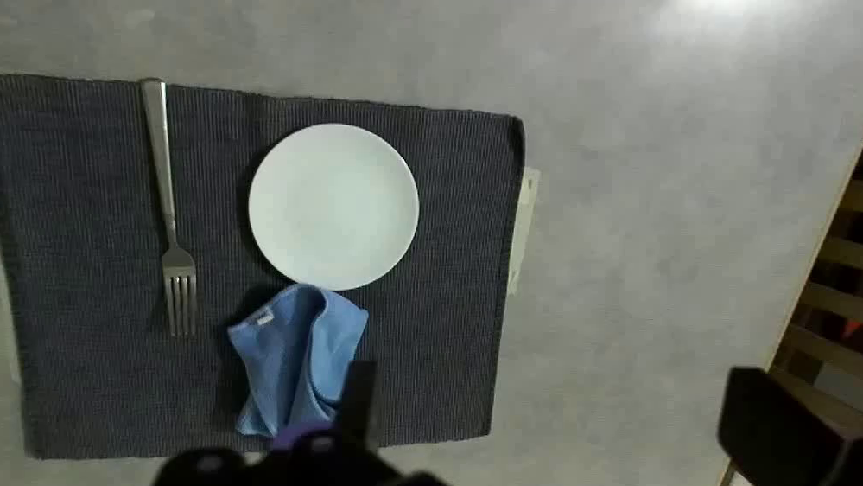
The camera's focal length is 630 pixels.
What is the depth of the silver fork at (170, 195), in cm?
51.0
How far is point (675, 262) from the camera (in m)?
0.64
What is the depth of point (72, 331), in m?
0.53
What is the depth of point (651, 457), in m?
0.74
